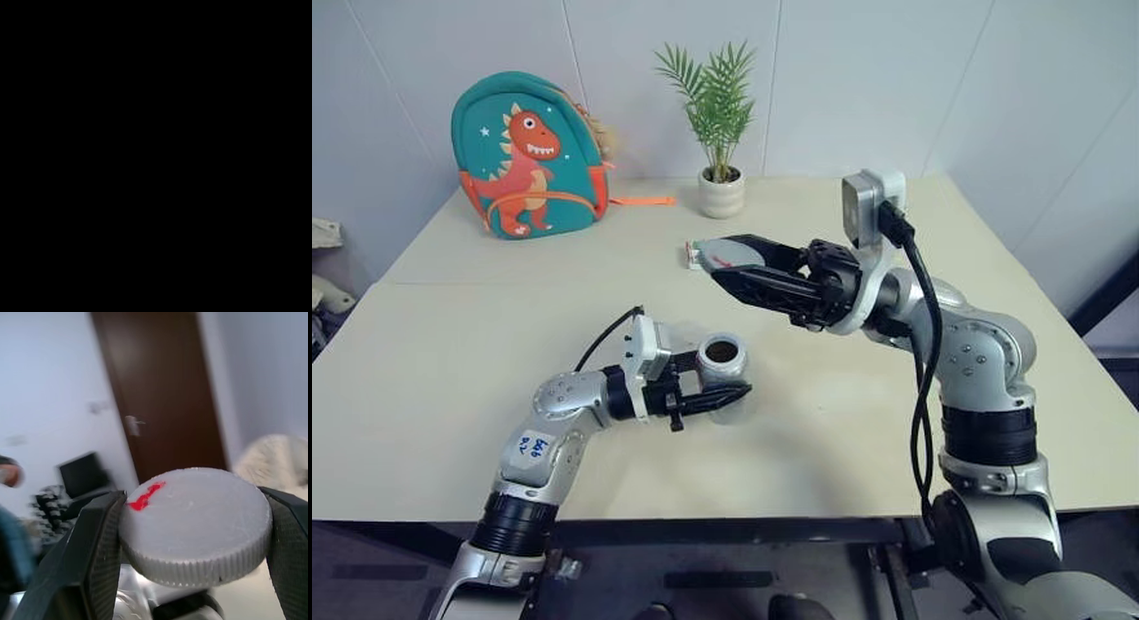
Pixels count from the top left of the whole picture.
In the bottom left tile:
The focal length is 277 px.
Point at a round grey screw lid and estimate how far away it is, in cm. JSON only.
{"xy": [194, 525], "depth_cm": 8.5}
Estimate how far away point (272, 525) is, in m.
0.083
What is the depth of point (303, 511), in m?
0.075
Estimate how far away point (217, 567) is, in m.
0.074
